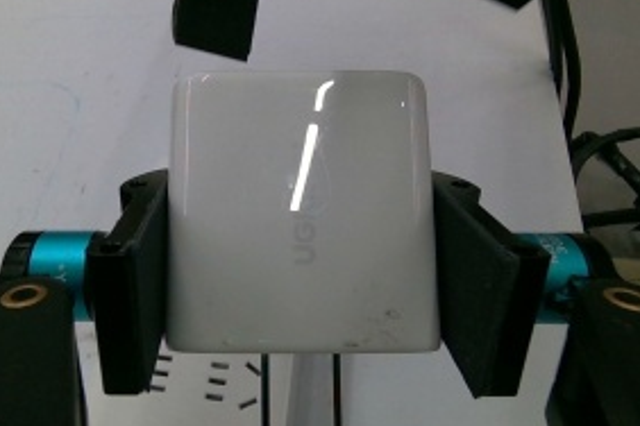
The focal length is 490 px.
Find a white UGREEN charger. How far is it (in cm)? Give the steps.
Pixel: (305, 263)
Edge pixels: (171, 211), (432, 211)
Apparent size = 432 − 171 = 261 px
Physical size ≈ 4.1 cm
Distance from the camera = focal length × physical size ÷ apparent size = 490 × 4.1 ÷ 261 = 7.7 cm
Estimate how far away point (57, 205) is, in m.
0.300
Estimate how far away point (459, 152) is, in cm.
27.7
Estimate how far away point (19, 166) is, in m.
0.320
